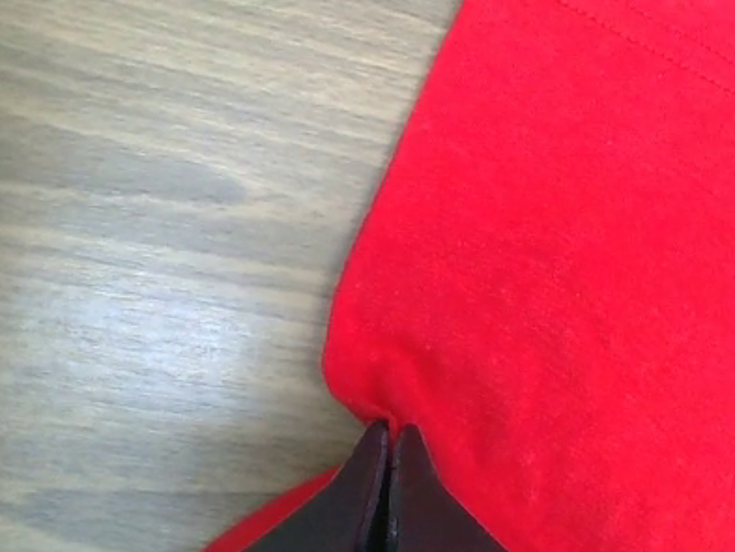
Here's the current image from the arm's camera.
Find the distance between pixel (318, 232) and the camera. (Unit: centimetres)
Approx. 15.8 cm.
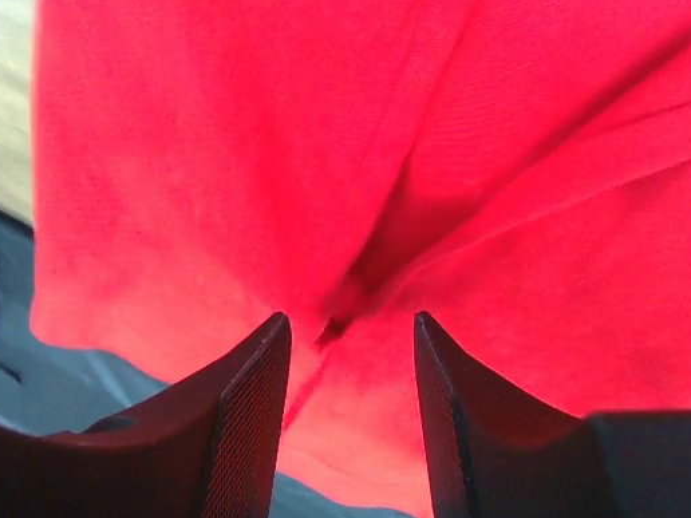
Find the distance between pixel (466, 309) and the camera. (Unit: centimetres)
Approx. 15.7 cm.
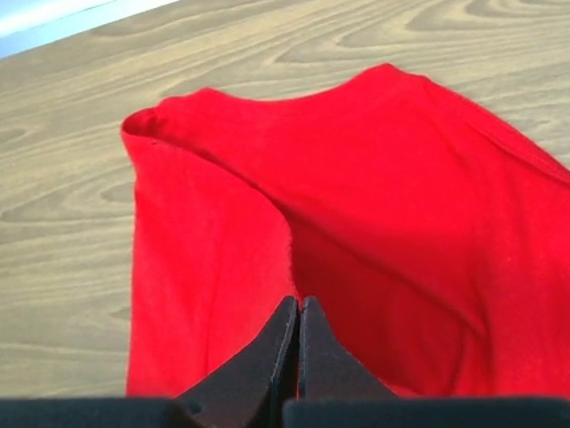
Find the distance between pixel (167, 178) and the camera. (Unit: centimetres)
Approx. 38.3 cm.
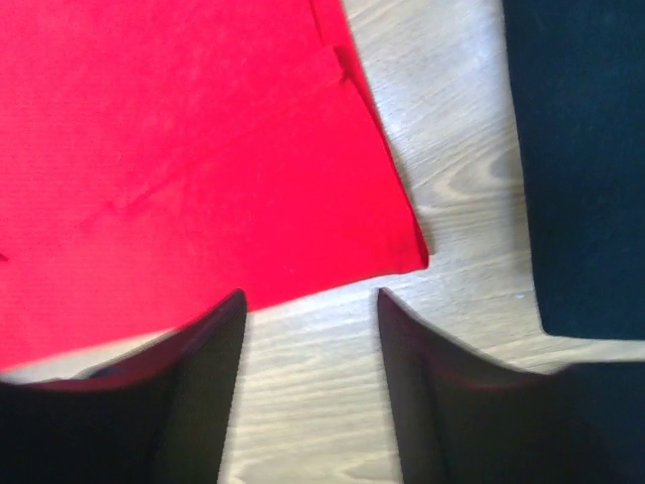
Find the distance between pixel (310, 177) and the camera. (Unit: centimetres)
Approx. 22.9 cm.
